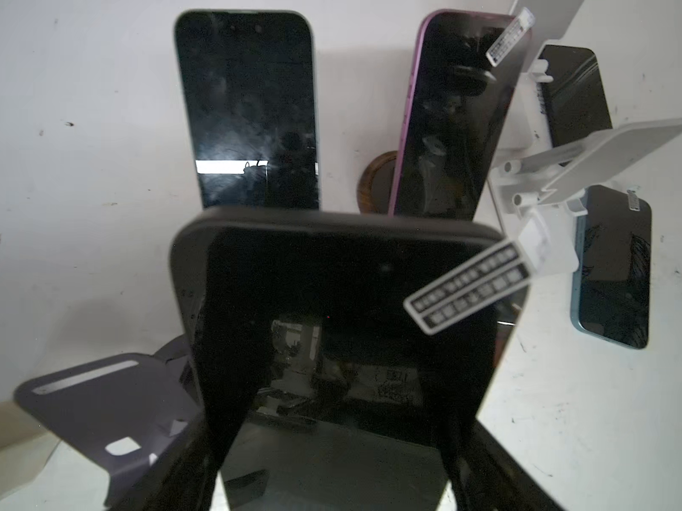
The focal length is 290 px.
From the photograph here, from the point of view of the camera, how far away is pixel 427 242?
5.4cm

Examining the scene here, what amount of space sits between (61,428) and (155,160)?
0.205 m

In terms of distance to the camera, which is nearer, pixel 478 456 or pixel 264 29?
pixel 478 456

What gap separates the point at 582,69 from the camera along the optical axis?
345mm

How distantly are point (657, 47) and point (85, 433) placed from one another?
2.233 ft

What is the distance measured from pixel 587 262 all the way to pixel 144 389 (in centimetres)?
37.0

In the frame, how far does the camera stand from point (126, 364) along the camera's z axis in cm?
12.4

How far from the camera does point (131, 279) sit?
0.761 feet

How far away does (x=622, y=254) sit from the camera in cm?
29.4

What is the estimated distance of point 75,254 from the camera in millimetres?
230

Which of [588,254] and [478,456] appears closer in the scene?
[478,456]

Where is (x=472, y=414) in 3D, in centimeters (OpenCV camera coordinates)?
(3.3, 3.8, 7.5)

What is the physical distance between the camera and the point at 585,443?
255mm

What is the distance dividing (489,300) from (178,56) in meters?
0.173

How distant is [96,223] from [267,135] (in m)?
0.189

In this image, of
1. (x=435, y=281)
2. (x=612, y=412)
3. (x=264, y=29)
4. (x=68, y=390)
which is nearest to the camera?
(x=435, y=281)

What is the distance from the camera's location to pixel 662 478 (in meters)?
0.258

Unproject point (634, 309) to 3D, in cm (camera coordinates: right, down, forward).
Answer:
(27.8, 4.8, 28.2)

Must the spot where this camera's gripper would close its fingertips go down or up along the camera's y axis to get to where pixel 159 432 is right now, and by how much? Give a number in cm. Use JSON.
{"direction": "down", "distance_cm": 4.2}

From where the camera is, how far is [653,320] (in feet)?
0.957

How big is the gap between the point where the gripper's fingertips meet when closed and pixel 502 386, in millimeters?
224

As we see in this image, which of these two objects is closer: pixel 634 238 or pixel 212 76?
pixel 212 76

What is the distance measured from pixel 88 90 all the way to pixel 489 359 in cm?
37.8

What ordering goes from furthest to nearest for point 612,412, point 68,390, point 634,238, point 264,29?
point 634,238 → point 612,412 → point 264,29 → point 68,390

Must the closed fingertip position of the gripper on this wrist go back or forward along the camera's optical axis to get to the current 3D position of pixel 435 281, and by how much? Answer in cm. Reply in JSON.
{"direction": "back", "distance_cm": 3.8}

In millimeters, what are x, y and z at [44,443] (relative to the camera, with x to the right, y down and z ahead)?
(-196, 117, 186)

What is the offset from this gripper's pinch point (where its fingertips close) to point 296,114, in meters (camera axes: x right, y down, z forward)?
(-0.021, -0.123, 0.064)
